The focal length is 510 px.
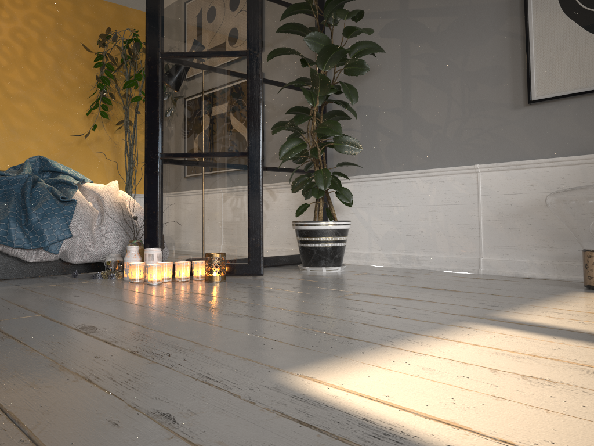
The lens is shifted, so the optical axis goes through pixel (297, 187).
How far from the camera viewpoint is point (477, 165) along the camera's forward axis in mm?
2836

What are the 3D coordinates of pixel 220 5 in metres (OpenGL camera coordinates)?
(-0.42, 1.00, -2.82)

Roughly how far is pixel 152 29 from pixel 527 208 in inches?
87.5

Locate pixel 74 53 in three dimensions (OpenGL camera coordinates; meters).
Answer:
(-2.24, 1.35, -5.17)

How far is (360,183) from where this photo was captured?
3.49 meters

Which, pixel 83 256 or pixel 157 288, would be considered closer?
pixel 157 288

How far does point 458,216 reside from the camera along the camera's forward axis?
2.94 m

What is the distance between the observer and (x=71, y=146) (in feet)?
16.7

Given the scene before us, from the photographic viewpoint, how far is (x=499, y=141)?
2.78m

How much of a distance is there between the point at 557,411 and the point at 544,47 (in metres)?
2.24

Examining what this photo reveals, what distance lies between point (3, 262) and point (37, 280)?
208 millimetres

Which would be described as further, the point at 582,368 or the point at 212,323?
the point at 212,323

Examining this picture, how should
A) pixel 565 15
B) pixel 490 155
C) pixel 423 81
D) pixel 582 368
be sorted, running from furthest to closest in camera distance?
pixel 423 81 > pixel 490 155 > pixel 565 15 > pixel 582 368

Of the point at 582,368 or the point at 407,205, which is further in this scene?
the point at 407,205

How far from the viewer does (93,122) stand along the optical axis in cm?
526

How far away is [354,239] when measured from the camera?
3510 mm

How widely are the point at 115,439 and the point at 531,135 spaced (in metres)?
2.50

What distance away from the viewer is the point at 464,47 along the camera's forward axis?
2950 millimetres

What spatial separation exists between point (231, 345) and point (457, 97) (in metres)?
2.22

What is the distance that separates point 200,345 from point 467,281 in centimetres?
157

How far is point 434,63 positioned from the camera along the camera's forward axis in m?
3.09

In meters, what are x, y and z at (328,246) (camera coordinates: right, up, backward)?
(0.18, -0.34, -2.96)

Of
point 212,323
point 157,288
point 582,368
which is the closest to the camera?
point 582,368
